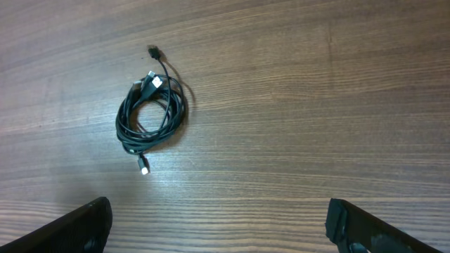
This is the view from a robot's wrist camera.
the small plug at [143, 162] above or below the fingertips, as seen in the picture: Above.
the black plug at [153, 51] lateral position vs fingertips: Left by 110 mm.
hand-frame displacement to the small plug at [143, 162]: Left by 116 mm, down by 112 mm, forward by 203 mm.
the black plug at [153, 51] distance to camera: 354 mm.
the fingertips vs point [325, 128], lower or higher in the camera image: Lower.
